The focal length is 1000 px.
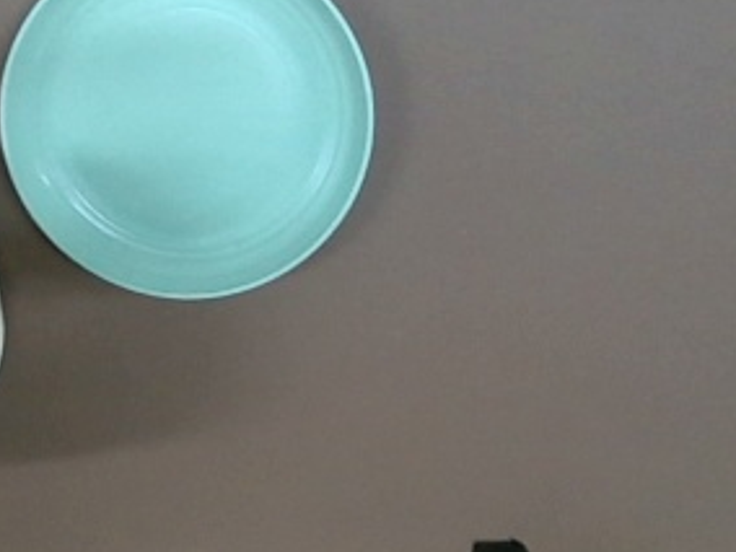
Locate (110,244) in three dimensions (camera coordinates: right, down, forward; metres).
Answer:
(-0.146, -0.018, 0.553)

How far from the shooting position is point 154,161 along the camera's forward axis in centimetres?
54.8

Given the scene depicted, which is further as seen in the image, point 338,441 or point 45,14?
point 338,441

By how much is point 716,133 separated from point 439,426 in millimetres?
237

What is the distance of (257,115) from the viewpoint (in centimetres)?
54.6

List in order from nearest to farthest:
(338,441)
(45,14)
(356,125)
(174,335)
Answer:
(45,14) < (356,125) < (174,335) < (338,441)

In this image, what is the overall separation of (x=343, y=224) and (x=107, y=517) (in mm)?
240

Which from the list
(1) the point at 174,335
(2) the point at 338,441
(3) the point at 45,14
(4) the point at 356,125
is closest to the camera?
(3) the point at 45,14

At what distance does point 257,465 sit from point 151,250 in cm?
15.7

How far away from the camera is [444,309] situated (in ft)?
1.990

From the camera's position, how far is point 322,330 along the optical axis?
0.601 meters

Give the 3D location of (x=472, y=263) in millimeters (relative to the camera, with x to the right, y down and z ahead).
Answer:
(60, -9, 598)

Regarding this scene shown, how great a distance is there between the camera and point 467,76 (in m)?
0.559

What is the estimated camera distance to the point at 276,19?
52.4 cm

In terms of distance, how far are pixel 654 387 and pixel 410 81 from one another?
246mm

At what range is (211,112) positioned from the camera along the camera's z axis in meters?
0.542

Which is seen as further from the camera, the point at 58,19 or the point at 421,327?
the point at 421,327

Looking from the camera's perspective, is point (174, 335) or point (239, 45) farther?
point (174, 335)

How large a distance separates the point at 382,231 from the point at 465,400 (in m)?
0.122

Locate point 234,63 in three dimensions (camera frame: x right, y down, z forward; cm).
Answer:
(-7.3, -11.6, 53.4)

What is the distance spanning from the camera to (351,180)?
54.8 cm

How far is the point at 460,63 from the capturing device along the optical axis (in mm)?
555

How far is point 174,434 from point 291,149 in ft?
0.635
